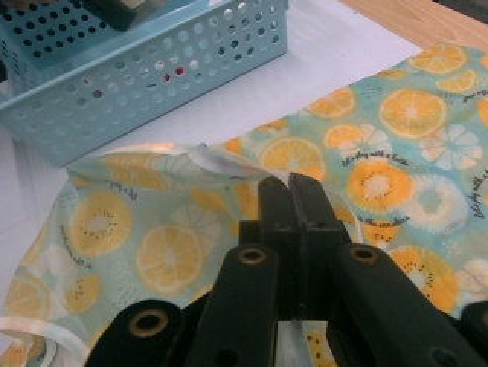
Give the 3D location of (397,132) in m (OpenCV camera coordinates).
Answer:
(0.125, -0.042, 0.264)

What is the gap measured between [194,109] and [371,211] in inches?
7.81

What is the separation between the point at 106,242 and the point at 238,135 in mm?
143

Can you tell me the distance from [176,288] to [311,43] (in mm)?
285

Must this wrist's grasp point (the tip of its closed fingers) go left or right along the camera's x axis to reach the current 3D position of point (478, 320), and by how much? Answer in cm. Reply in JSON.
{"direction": "right", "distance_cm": 2.7}

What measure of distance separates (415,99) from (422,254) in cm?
13.6

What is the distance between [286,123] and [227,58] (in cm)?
9.4

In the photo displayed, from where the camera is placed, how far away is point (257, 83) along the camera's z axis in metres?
0.339

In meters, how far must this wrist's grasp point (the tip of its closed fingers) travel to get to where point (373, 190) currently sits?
0.154

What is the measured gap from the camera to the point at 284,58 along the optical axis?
0.352 meters

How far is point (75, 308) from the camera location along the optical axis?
0.689ft

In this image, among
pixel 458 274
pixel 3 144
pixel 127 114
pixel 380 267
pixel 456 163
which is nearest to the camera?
pixel 380 267

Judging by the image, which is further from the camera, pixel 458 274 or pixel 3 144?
pixel 3 144

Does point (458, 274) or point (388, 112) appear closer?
point (458, 274)

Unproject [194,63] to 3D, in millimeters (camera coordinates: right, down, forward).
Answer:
(-46, -113, 313)

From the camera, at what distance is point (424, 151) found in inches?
9.84

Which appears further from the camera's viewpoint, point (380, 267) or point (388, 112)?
point (388, 112)

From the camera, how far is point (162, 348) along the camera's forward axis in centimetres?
5.3

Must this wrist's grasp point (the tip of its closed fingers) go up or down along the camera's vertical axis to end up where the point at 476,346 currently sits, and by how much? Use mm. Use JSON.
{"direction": "down", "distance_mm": 21}

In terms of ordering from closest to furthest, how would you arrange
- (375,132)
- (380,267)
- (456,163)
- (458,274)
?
(380,267), (458,274), (456,163), (375,132)

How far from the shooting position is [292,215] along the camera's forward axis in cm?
8.9

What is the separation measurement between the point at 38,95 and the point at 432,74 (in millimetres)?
330

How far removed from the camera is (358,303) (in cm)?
6.1

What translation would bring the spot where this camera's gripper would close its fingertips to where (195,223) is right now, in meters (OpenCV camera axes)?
(-0.048, 0.023, 0.131)

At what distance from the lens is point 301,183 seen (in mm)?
110

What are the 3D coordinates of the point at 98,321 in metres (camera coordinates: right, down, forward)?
(-0.092, 0.088, 0.213)

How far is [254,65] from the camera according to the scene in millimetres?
347
